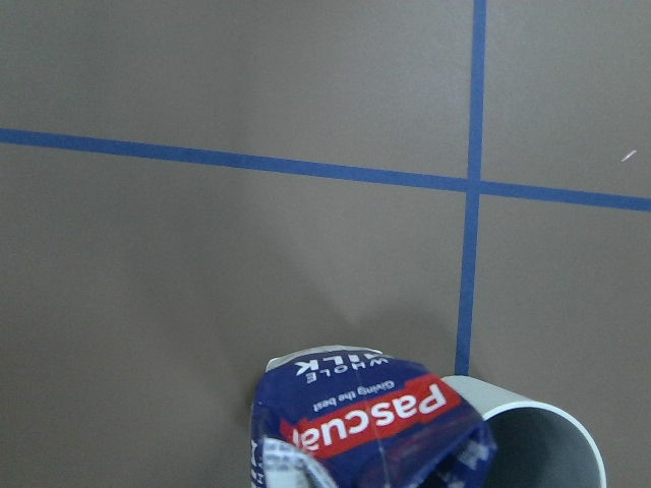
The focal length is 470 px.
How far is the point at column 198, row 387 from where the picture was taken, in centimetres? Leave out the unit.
31.2
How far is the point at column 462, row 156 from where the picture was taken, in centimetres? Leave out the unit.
34.2
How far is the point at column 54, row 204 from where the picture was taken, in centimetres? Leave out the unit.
31.5
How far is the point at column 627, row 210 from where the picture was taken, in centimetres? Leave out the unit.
35.0
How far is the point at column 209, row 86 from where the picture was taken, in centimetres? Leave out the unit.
33.0
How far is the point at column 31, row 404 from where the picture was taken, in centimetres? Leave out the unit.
30.2
